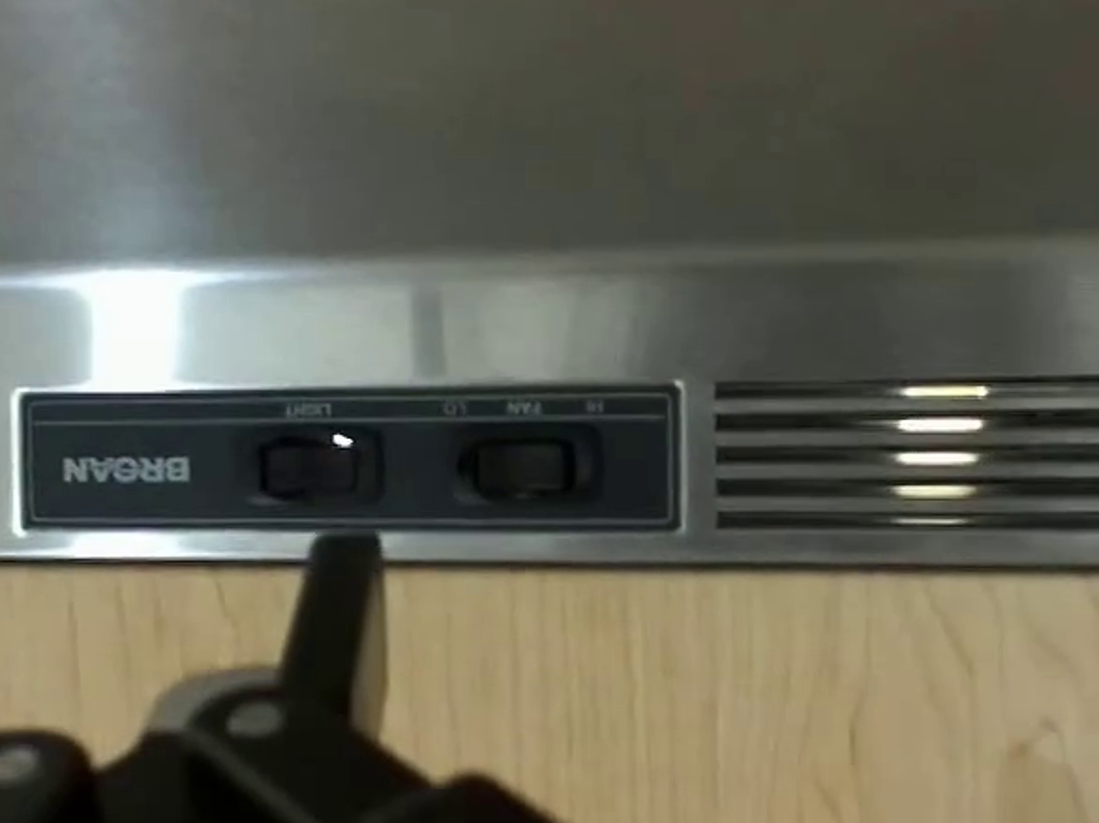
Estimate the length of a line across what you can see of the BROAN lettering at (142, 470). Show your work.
True size ~ 2.9 cm
Edges: (62, 470), (190, 470)
Size in pixels = 190 - 62 = 128 px
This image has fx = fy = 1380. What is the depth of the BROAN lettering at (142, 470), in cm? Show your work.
Distance = focal length * true size / size in pixels = 1380 * 2.9 / 128 = 31.3 cm
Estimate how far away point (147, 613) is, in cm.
30.2
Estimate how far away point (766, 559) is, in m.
0.277
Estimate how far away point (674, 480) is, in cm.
27.9
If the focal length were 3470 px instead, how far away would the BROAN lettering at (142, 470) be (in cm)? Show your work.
Distance = focal length * true size / size in pixels = 3470 * 2.9 / 128 = 78.6 cm
